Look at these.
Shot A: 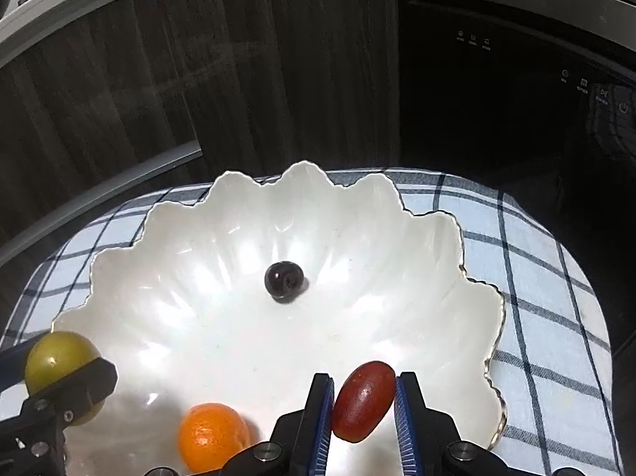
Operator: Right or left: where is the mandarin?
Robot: left
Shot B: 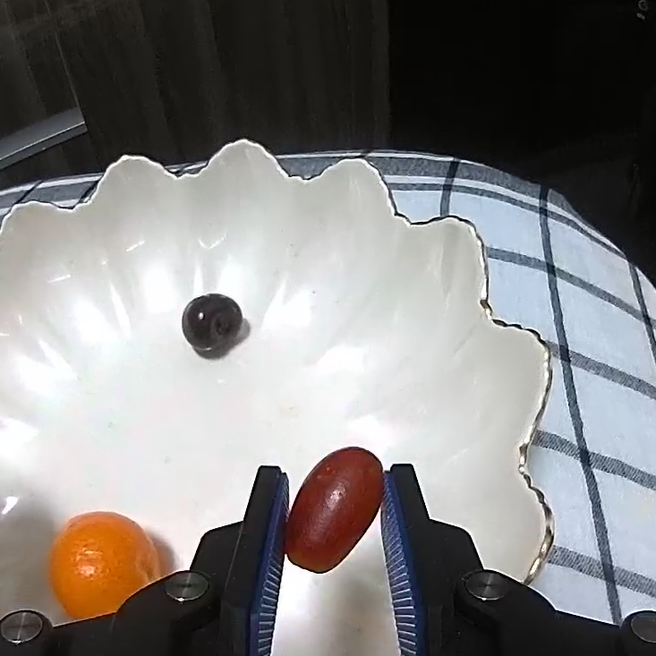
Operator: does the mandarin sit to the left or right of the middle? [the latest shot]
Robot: left
